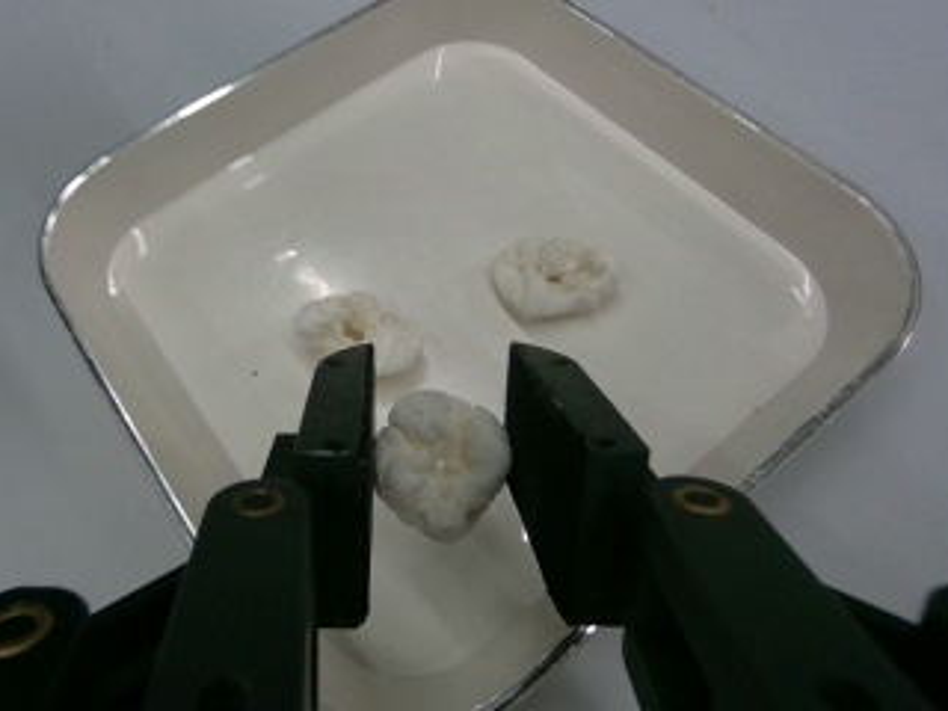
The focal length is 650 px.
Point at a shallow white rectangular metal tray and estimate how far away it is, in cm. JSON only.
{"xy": [463, 125], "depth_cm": 17.7}
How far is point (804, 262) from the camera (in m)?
0.14
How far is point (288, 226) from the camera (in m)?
0.17
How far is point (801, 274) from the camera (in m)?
0.14
